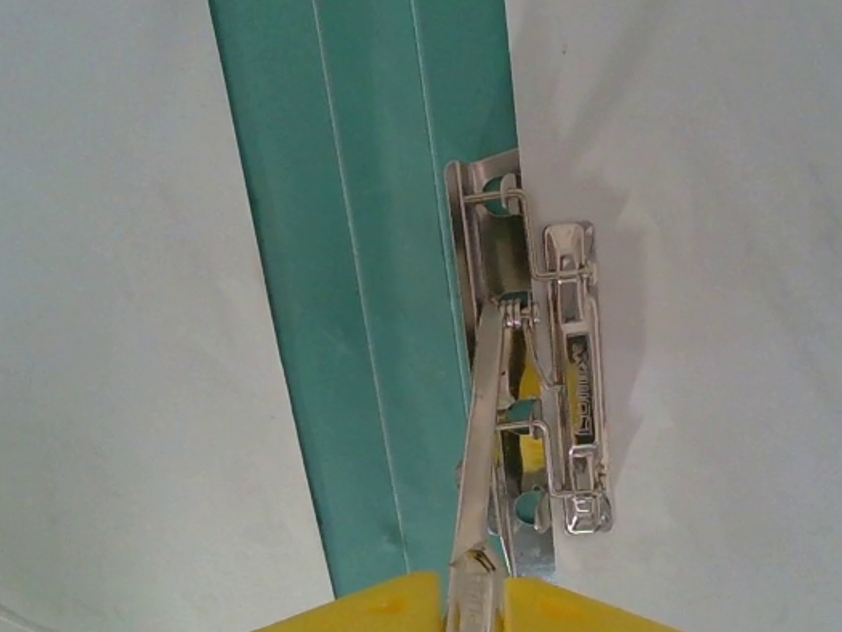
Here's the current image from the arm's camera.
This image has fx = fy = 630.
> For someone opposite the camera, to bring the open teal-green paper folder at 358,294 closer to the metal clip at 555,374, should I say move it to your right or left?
Left
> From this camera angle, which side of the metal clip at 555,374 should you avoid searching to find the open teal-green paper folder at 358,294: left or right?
Right
